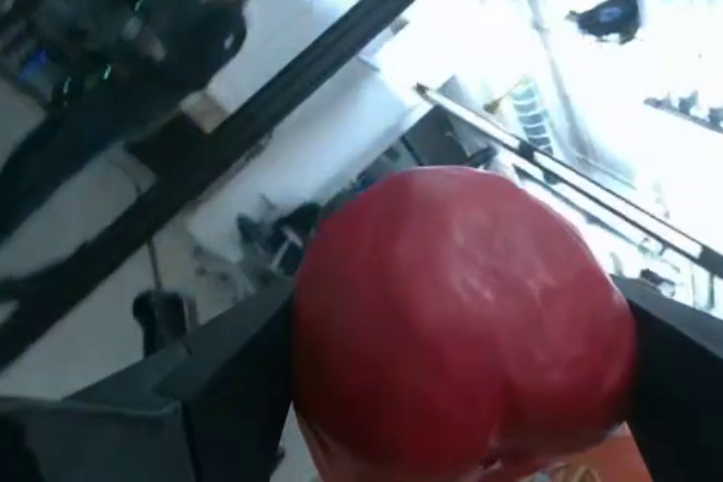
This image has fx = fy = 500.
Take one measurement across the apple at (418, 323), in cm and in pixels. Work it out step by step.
Actual span ≈ 6.0 cm
Edges: (293, 323), (634, 323)
Apparent span = 634 − 293 = 341 px
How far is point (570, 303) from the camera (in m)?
0.08
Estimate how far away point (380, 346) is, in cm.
7.7
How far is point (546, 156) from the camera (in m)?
2.96
